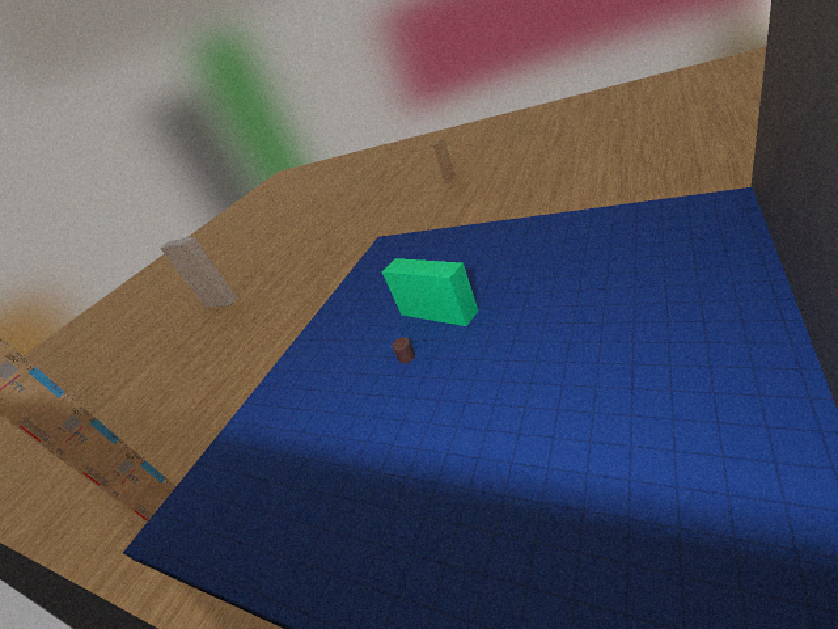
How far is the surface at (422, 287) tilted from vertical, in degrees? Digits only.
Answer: 0
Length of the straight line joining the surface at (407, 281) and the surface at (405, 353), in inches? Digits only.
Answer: 5.9
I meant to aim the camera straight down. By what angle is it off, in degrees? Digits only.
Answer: 56
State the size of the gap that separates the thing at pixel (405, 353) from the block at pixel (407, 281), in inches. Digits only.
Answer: 3.6
